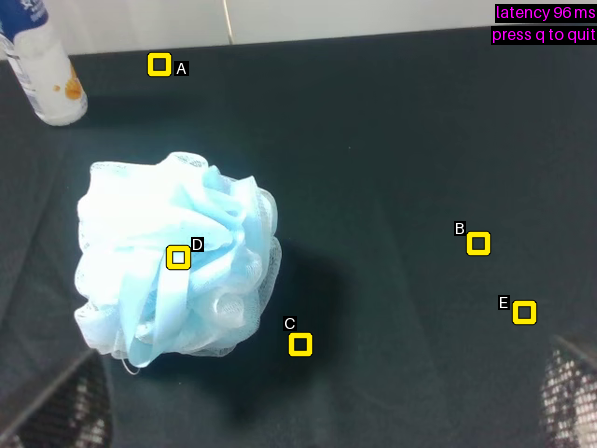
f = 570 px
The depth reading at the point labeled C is 14.9 inches.
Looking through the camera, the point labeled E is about 15.3 inches away.
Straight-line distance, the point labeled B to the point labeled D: 9.1 inches.
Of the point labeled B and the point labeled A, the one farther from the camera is the point labeled A.
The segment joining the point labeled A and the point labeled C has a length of 14.2 inches.
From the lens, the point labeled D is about 12.3 inches away.
